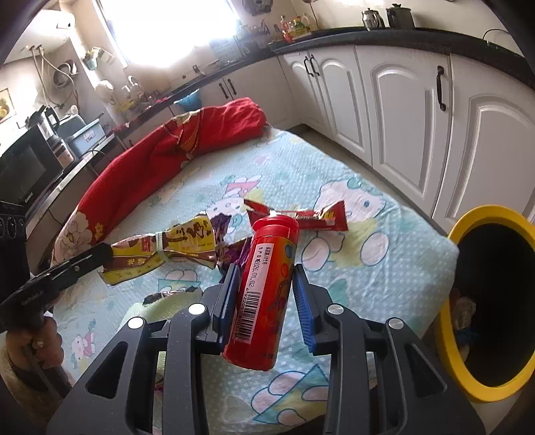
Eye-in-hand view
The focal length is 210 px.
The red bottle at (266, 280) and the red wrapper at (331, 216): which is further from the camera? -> red wrapper
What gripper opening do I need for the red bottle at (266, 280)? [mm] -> 26
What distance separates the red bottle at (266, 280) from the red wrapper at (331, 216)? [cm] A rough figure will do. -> 11
